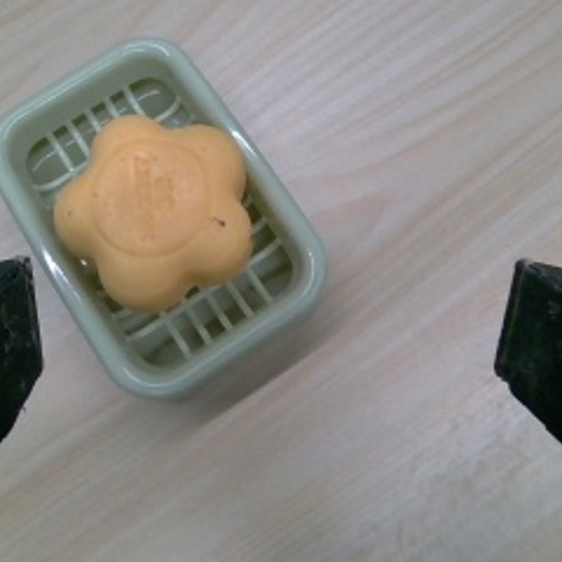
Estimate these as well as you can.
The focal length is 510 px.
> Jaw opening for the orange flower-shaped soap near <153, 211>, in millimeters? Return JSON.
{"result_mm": 66}
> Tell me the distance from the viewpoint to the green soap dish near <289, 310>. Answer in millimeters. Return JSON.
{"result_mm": 169}
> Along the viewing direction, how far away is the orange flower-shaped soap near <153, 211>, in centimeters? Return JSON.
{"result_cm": 15.7}
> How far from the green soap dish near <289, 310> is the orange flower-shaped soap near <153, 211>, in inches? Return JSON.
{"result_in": 2.1}
